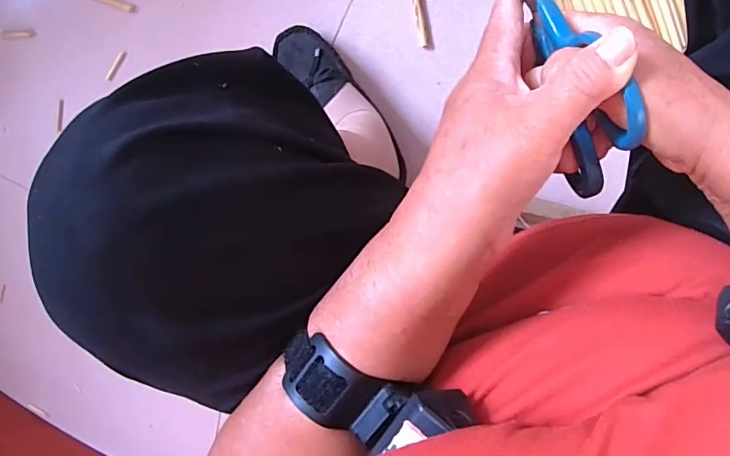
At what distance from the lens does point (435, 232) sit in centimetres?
20.7

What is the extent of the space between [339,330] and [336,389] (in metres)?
0.027

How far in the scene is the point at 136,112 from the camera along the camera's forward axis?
0.210 m

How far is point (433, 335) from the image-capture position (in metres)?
0.232

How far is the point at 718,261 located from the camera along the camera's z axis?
10.02 inches

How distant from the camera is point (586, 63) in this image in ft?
0.593

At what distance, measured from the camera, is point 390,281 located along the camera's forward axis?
0.703ft

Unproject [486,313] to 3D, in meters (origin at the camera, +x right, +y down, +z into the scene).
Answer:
(0.067, 0.048, 0.276)

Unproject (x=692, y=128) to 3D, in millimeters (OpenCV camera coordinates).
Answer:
(137, -45, 183)

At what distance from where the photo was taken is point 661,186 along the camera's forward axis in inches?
11.99

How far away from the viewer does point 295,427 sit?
0.237 meters

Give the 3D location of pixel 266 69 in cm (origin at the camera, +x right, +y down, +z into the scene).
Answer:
(-6.0, -8.9, 28.4)

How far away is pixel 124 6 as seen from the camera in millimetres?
563
